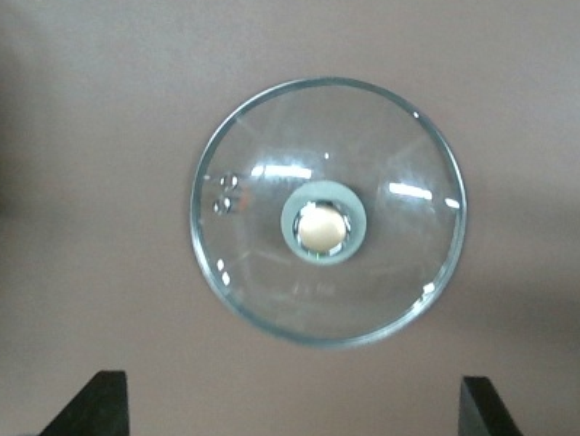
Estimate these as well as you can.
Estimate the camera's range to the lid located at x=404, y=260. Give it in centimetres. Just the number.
49.8
